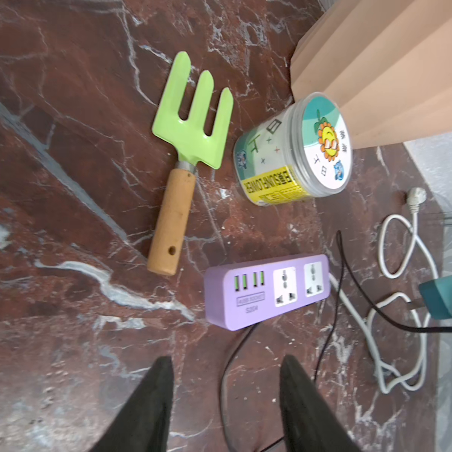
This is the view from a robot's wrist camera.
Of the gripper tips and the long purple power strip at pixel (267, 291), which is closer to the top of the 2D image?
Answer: the long purple power strip at pixel (267, 291)
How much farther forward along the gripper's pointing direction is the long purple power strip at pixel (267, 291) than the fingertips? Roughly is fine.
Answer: 0.13 m
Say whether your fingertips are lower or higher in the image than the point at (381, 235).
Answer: lower
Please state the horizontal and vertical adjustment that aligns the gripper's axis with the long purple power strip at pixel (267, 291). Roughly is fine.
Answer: right 0.04 m, then down 0.07 m
